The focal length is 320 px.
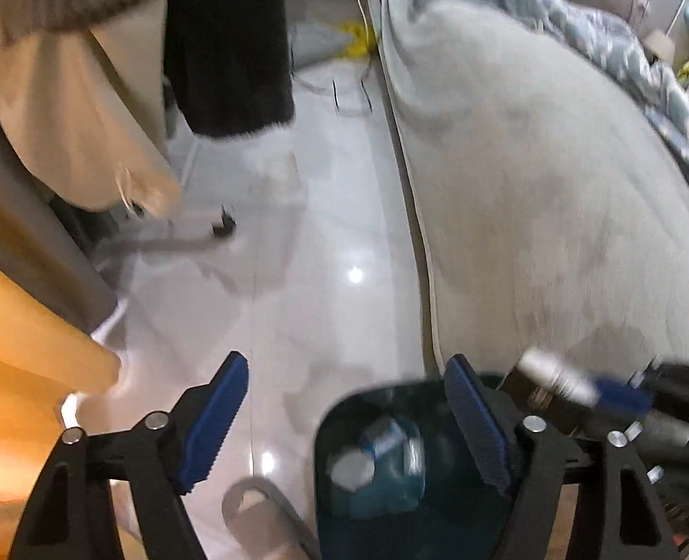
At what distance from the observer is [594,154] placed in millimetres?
259

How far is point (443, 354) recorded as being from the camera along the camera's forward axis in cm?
44.9

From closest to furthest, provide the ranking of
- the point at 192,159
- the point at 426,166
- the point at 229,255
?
the point at 426,166, the point at 229,255, the point at 192,159

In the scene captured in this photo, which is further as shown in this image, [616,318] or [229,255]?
[229,255]

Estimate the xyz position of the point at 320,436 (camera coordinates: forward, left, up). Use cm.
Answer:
(24.1, 2.0, -12.8)

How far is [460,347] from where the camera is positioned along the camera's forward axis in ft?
1.33

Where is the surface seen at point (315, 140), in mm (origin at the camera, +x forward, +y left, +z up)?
(812, 79, 376)

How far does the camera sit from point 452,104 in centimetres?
47.0

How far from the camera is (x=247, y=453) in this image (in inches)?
18.23

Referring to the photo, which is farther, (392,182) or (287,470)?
(392,182)

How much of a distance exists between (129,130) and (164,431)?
0.29 meters

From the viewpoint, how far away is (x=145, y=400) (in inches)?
18.35

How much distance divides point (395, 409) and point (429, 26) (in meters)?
0.77

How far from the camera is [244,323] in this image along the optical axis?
0.56 meters

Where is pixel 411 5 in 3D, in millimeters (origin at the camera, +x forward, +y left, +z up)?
(627, -183, 749)

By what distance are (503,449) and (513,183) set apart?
1.138ft

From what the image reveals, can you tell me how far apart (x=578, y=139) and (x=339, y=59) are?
1.10 m

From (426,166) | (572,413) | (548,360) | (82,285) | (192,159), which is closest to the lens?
(572,413)

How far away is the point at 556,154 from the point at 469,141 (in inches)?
6.49

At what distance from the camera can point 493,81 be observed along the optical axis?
373mm

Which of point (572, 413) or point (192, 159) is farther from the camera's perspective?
point (192, 159)

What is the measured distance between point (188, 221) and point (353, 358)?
0.42 metres

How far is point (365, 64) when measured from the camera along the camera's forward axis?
3.470ft
